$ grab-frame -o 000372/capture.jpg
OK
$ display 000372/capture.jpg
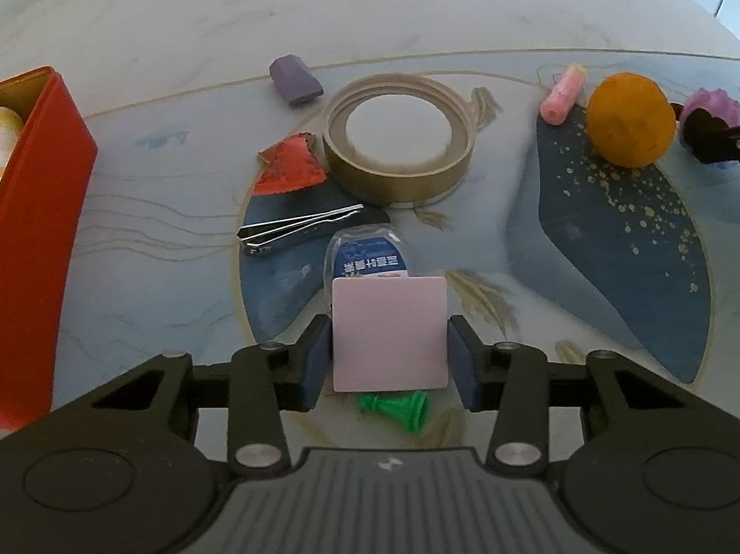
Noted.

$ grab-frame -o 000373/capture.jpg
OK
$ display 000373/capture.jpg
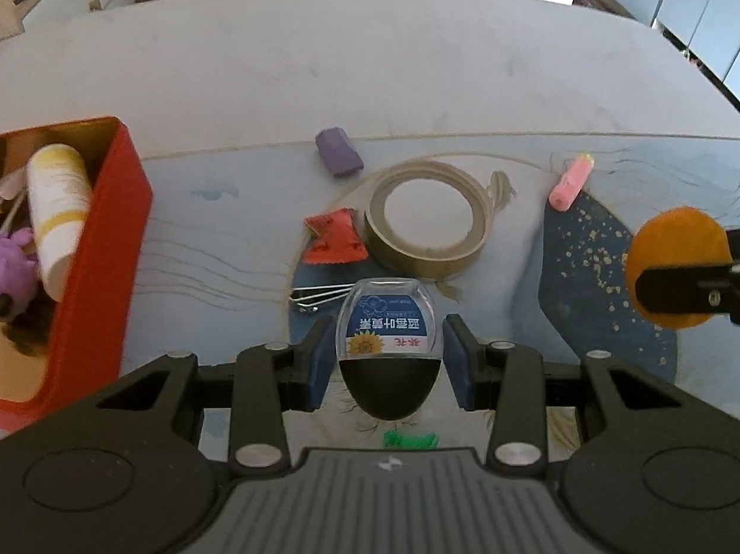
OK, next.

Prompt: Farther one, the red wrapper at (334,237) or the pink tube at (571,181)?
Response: The pink tube sits farther back.

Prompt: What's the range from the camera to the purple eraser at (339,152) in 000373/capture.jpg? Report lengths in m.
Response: It's roughly 0.293 m from the lens.

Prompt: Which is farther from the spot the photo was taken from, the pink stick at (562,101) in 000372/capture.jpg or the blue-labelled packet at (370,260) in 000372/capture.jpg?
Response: The pink stick is the more distant one.

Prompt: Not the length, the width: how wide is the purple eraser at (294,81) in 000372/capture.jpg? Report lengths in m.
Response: Close to 0.024 m.

